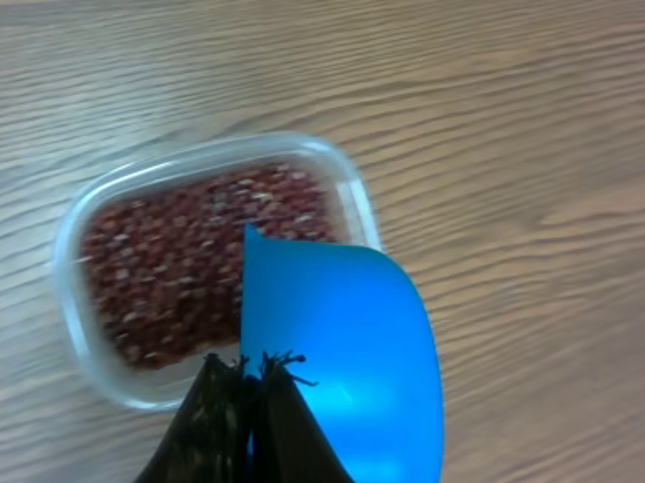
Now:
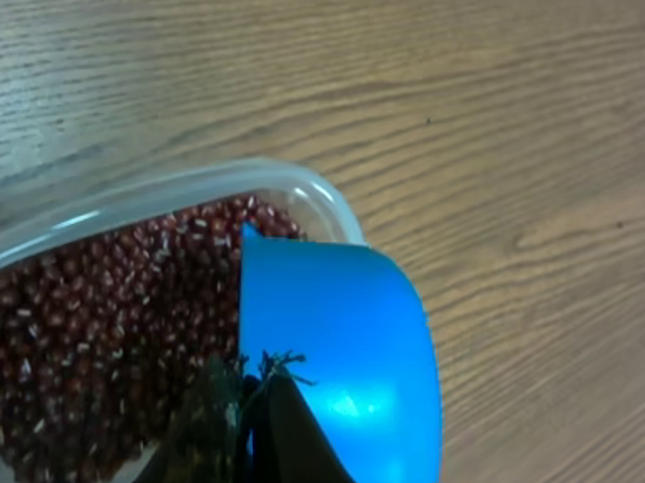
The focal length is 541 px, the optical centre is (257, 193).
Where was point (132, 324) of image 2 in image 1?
[197, 258]
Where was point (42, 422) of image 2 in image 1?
[131, 315]
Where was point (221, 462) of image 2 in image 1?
on the gripper
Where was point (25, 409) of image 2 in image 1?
[121, 305]
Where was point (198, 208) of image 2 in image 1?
[242, 172]
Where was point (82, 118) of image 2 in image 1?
[164, 112]
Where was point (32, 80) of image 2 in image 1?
[130, 85]
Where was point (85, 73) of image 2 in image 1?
[167, 80]
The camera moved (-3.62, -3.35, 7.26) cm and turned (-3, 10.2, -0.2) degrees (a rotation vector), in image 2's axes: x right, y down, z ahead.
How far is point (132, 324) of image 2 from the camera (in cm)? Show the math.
Match in image 1: (197, 258)
Lens distortion: small
Without the rotation = (197, 258) rotated by (3, -10.2, 0.2) degrees = (97, 231)
Shift in y = 231 - 324 = -93 px
Pixels from centre = 231 - 193 = 38 px
Depth = (focal length * move down - pixels from centre * move ahead) / shift = (541 * (-3.35) - 38 * 7.26) / (-93) = (-1812.35 - 275.88) / (-93) = -2088.23 / (-93) = 22.5 cm
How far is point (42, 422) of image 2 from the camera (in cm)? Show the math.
Match in image 1: (131, 315)
Lens distortion: small
Without the rotation = (131, 315) rotated by (3, -10.2, 0.2) degrees = (25, 291)
Shift in y = 291 - 422 = -131 px
Pixels from centre = 291 - 193 = 98 px
Depth = (focal length * move down - pixels from centre * move ahead) / shift = (541 * (-3.35) - 98 * 7.26) / (-131) = (-1812.35 - 711.48) / (-131) = -2523.83 / (-131) = 19.3 cm
